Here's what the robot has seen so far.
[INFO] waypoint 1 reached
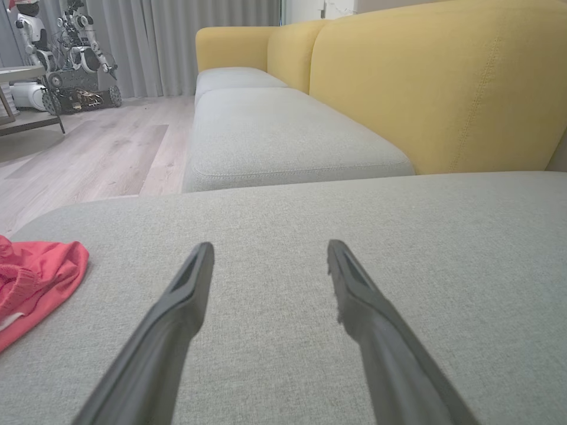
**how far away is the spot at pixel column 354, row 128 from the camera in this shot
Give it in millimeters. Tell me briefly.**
Close to 872 mm.

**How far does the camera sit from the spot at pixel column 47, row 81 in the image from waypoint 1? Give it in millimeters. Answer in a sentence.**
That's 2426 mm.

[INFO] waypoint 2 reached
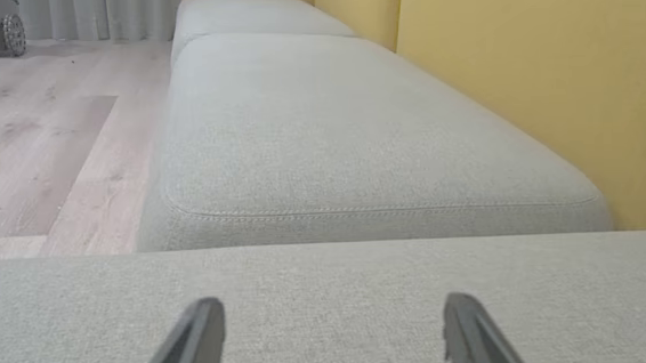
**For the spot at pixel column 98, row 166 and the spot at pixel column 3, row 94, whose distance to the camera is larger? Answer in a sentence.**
The spot at pixel column 3, row 94 lies farther out.

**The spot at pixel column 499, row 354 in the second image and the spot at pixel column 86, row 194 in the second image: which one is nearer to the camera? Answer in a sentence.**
The spot at pixel column 499, row 354 in the second image is nearer the lens.

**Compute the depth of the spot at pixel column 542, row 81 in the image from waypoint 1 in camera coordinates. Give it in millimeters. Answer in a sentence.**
The spot at pixel column 542, row 81 in the image from waypoint 1 sits about 595 mm away.

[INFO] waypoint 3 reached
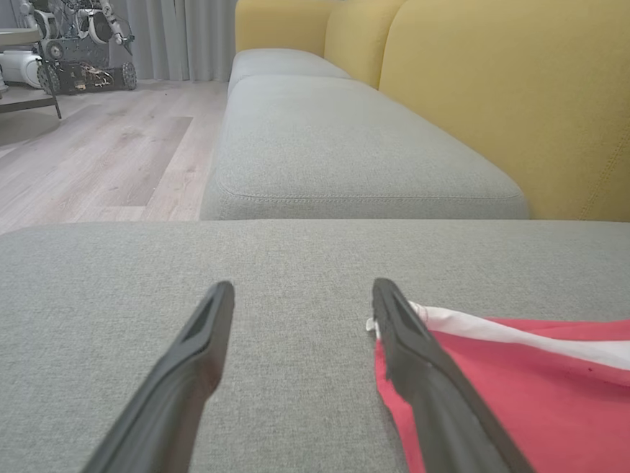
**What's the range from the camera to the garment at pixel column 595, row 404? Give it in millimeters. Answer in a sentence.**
I'd estimate 184 mm.

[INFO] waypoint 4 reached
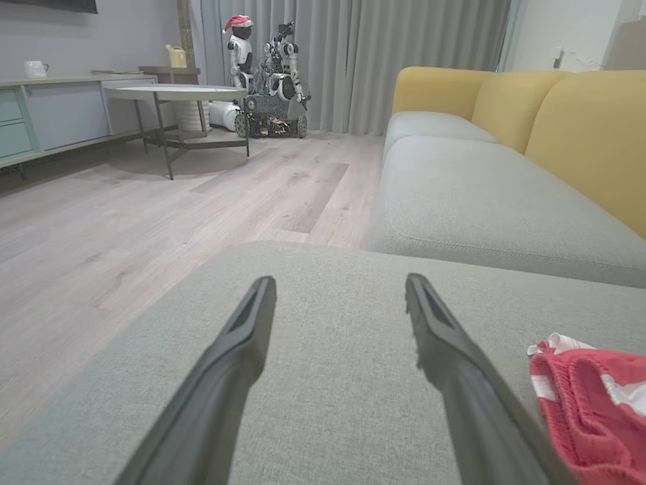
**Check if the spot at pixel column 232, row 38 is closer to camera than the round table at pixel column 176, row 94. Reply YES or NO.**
NO

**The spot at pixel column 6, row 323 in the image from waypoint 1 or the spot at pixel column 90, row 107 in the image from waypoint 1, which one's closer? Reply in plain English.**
The spot at pixel column 6, row 323 in the image from waypoint 1, it seems.

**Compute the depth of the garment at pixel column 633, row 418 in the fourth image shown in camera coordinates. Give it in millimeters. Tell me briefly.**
About 175 mm from the camera.

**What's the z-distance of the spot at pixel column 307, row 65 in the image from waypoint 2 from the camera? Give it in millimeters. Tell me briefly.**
Roughly 1118 mm.

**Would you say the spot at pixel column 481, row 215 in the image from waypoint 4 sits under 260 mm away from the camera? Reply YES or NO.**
NO

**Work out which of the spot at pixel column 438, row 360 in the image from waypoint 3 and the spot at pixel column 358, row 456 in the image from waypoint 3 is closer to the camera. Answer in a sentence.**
The spot at pixel column 438, row 360 in the image from waypoint 3 is closer to the camera.

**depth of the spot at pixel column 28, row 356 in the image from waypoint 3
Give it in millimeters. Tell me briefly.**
Around 205 mm.

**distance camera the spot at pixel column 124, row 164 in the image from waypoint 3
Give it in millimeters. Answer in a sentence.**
I'd say 1456 mm.

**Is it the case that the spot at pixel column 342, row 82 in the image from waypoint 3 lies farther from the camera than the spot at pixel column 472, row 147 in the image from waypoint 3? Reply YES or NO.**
YES

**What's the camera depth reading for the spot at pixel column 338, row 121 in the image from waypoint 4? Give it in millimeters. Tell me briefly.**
Somewhere near 3677 mm.

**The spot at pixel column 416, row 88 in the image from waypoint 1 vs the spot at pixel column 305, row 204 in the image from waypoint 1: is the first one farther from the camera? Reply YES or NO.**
YES

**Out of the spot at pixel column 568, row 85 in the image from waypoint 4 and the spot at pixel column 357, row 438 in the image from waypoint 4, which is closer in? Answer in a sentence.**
Pretty sure it's the spot at pixel column 357, row 438 in the image from waypoint 4.

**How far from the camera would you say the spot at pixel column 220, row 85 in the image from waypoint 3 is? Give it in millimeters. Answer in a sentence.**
It's about 3163 mm away.

